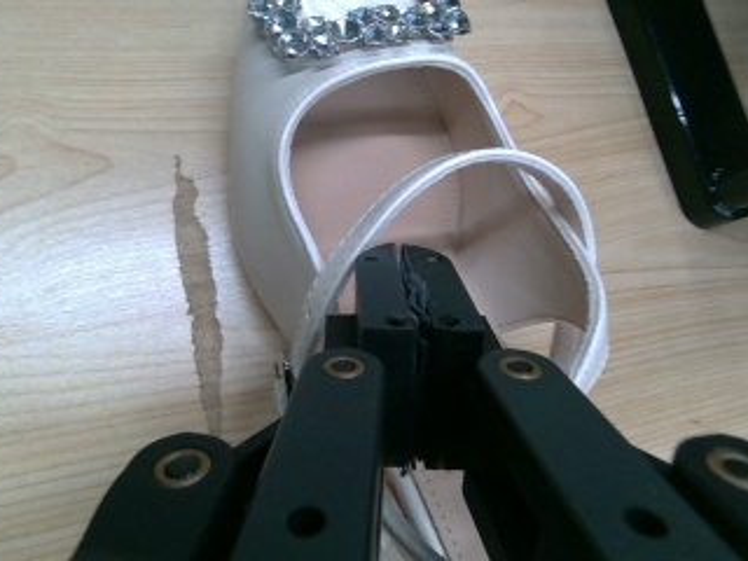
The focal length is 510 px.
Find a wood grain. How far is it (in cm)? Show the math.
Pixel: (197, 305)
Endpoints: (179, 157), (221, 427)
Apparent span = sqrt((221 - 179)^2 + (427 - 157)^2) = 273 px
True span ≈ 8.2 cm
Depth = focal length * true span / apparent span = 510 * 8.2 / 273 = 15.3 cm
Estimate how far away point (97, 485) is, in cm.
13.5
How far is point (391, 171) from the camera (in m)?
0.174
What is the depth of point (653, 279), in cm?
19.9
